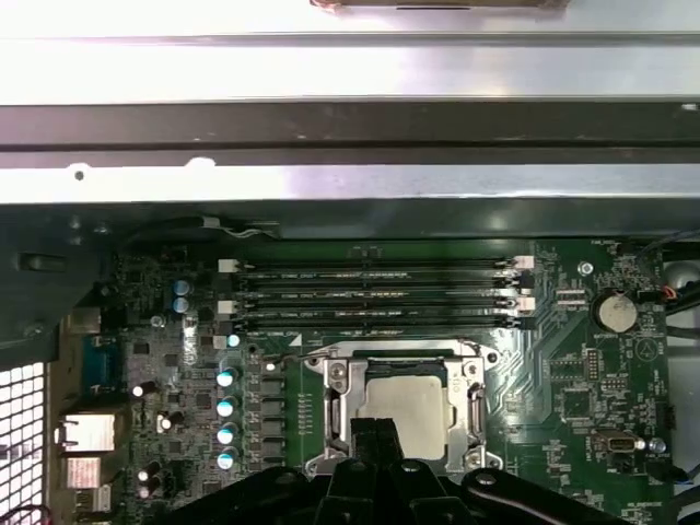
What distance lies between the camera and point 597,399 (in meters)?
0.229

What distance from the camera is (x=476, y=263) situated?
229mm

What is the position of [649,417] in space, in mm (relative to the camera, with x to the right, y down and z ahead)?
(161, 80, 229)

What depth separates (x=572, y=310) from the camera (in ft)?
0.759

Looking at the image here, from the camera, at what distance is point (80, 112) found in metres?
0.081

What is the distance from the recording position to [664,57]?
26.3 centimetres

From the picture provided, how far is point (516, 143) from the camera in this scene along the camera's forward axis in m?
0.082

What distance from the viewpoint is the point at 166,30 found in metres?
0.256

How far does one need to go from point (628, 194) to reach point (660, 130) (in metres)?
0.013

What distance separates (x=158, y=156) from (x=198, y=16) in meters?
0.224

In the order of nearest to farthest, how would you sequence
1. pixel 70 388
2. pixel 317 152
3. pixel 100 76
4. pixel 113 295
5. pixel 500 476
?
1. pixel 317 152
2. pixel 500 476
3. pixel 70 388
4. pixel 113 295
5. pixel 100 76

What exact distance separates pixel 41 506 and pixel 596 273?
0.948 feet

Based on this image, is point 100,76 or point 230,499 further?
point 100,76

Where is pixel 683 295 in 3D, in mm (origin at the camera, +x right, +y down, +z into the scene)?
(188, 16, 241)

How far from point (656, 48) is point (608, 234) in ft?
0.437

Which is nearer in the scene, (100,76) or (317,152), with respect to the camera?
(317,152)

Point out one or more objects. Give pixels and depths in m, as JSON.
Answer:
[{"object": "cpu", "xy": [421, 410], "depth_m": 0.219}]

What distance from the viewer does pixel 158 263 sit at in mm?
230
